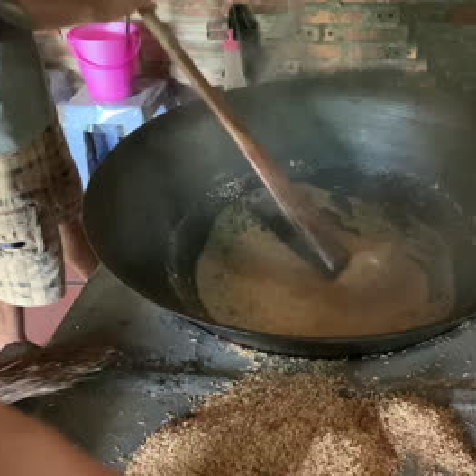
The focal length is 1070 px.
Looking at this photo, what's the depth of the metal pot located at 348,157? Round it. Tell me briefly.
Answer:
Its depth is about 2.2 m.
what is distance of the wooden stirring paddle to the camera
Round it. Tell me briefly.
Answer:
2.0 m.
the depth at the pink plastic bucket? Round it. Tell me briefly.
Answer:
I'd say 3.2 m.
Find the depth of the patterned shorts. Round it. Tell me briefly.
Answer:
Looks like 2.3 m.
